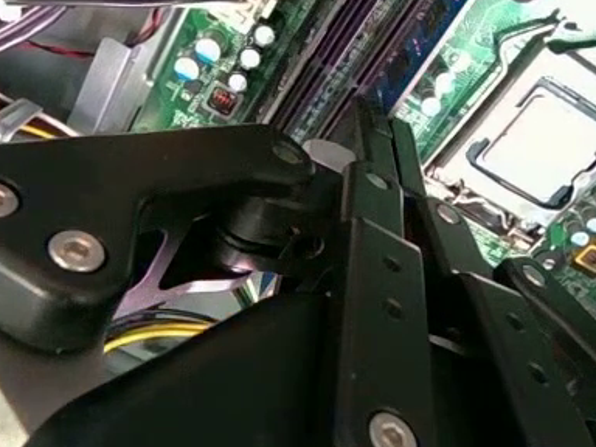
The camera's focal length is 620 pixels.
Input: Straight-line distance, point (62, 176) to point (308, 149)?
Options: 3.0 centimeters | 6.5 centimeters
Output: 6.5 centimeters
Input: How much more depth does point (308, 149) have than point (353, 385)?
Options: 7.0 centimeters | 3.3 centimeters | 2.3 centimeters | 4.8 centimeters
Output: 7.0 centimeters
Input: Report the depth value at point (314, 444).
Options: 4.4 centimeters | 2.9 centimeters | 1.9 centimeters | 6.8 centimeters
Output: 6.8 centimeters
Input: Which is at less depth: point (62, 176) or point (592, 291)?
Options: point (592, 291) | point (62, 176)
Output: point (62, 176)
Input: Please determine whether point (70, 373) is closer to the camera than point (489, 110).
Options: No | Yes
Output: Yes
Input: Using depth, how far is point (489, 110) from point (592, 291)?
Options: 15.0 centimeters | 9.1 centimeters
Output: 9.1 centimeters
